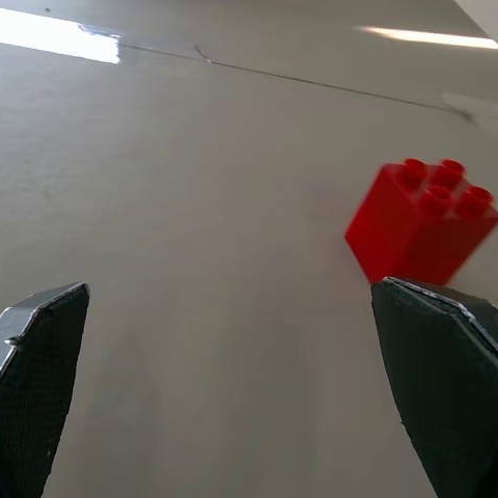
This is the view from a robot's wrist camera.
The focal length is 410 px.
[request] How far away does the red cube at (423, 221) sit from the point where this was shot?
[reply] Its depth is about 5.4 in.
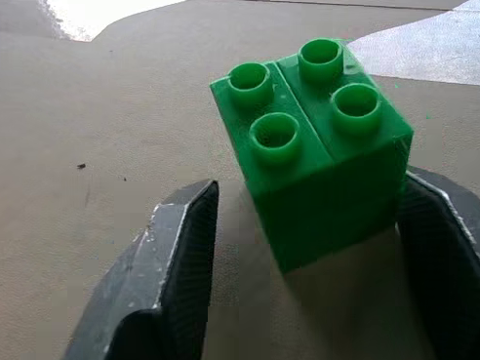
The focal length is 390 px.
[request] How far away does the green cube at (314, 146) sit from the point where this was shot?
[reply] Its depth is about 3.1 in.
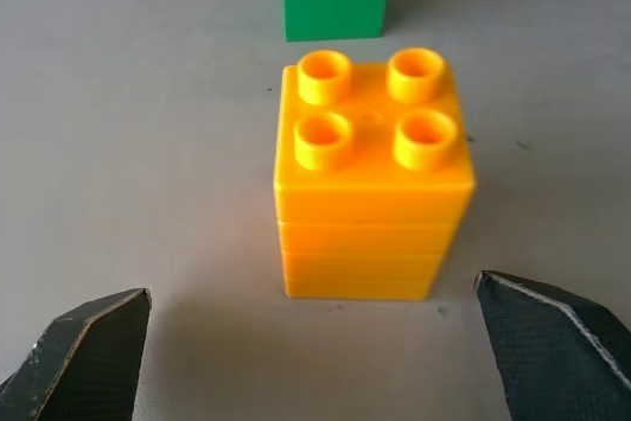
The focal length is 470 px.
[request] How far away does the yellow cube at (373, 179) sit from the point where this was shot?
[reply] Its depth is about 2.9 in.
